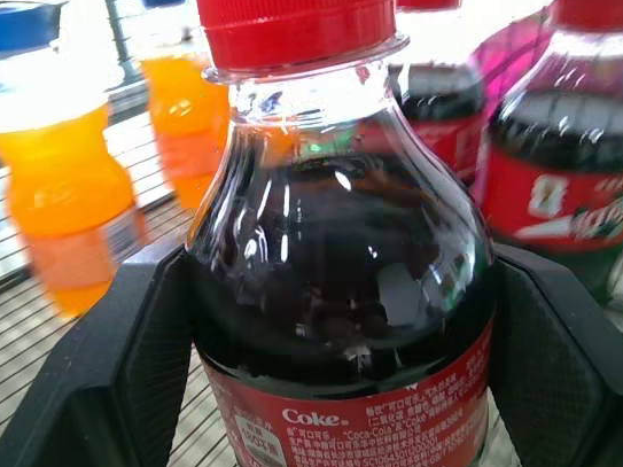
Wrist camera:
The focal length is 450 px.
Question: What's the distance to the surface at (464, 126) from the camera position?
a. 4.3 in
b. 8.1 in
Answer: b

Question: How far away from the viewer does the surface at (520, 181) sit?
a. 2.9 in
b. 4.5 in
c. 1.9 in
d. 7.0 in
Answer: d

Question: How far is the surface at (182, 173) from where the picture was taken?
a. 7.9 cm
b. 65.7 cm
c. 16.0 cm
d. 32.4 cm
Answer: d

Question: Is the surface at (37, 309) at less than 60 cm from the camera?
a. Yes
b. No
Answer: a

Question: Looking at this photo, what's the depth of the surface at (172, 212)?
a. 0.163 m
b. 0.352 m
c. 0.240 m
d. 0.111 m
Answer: b

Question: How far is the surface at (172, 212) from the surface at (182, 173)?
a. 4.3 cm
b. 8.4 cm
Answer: a

